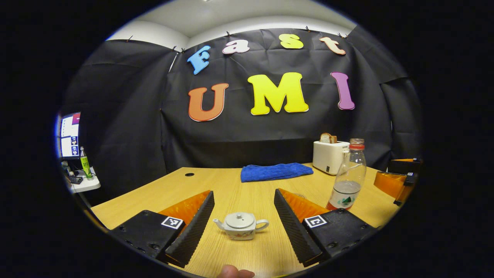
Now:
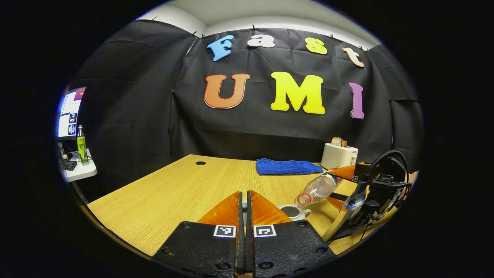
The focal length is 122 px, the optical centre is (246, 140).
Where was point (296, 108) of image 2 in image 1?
[277, 109]
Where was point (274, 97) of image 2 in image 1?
[254, 102]
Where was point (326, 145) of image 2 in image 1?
[315, 143]
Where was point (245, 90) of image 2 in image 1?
[225, 99]
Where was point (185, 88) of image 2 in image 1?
[171, 105]
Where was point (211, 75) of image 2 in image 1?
[193, 89]
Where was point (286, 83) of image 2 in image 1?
[263, 86]
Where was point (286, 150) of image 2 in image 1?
[273, 154]
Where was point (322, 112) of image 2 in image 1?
[306, 109]
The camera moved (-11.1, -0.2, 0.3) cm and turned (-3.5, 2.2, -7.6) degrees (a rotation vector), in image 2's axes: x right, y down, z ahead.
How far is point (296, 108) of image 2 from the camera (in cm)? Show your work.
In image 1: (277, 109)
Lens distortion: too large to triangulate
Depth by eye ~ 62.6 cm
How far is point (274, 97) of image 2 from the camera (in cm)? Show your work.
In image 1: (254, 102)
Lens distortion: too large to triangulate
Depth by eye ~ 65.0 cm
